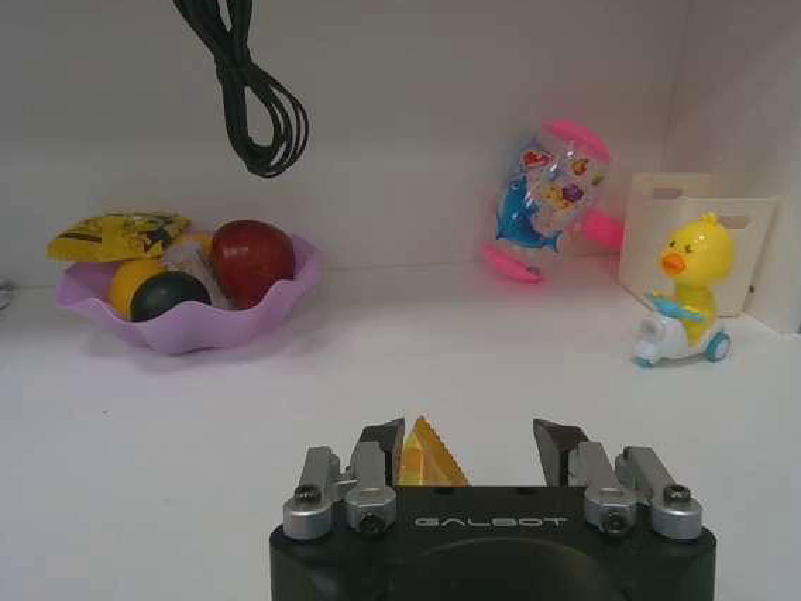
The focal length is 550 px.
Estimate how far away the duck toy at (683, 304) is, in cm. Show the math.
Real size ≈ 10.7 cm
Endpoints: (682, 357), (687, 225)
Size in the image = √((687 - 682)² + (357 - 225)²) = 132 px
Depth = focal length · real size / size in the image = 550 · 10.7 / 132 = 44.6 cm
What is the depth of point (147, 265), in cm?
48.2
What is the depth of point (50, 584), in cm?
25.8
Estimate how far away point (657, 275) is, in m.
0.545
